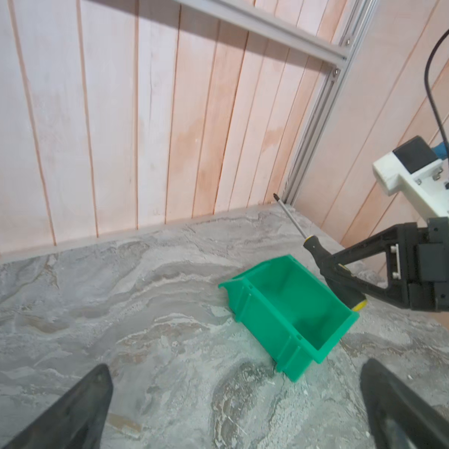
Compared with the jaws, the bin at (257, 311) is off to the right.
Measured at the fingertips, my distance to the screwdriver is 18.6 centimeters.
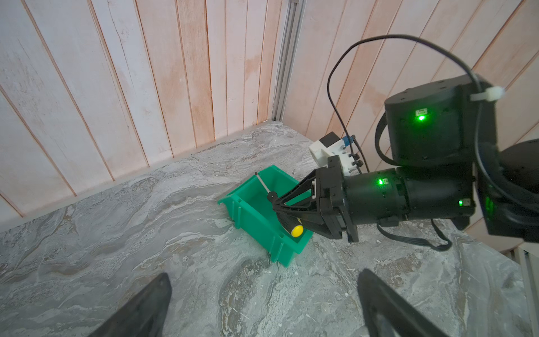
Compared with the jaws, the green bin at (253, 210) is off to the left.
